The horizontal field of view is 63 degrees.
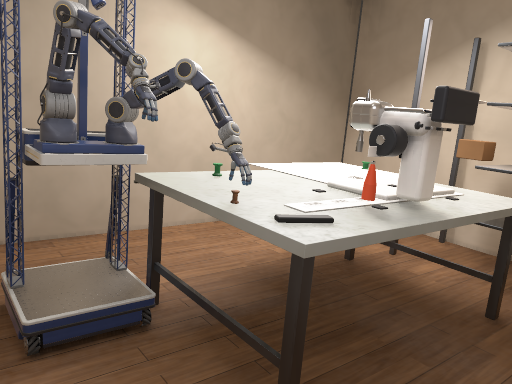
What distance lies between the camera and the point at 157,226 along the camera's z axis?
2266mm

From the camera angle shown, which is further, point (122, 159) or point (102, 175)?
point (102, 175)

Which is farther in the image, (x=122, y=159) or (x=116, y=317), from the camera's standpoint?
(x=116, y=317)

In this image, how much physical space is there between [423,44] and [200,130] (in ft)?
6.64

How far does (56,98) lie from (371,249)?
290.5cm

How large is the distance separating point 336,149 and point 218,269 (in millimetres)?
2714

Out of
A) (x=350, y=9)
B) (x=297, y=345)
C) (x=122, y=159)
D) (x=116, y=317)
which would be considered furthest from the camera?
(x=350, y=9)

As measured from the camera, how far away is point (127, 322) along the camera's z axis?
203.0 centimetres

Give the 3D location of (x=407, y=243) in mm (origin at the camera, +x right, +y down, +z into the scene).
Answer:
(1460, 496, 4049)

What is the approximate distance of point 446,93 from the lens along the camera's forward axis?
5.634 feet

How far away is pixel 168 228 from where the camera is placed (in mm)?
3847

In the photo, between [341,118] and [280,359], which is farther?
[341,118]

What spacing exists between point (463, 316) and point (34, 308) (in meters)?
2.37

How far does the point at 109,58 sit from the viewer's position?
3.28 m

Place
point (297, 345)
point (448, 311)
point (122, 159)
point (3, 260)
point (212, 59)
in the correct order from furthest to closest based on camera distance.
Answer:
point (212, 59) → point (3, 260) → point (448, 311) → point (122, 159) → point (297, 345)

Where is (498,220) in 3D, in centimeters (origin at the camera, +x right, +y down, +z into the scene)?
(182.2, 21.4, 315.6)

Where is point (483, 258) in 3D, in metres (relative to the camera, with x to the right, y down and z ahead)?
(2.050, 0.599, 3.786)

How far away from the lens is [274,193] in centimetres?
201.8

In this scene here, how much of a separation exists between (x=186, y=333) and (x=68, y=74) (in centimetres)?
131.5

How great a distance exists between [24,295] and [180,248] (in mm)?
1456

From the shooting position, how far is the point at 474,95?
185.4 cm

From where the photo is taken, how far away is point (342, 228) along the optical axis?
1.48m

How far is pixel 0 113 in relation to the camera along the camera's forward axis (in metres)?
2.91
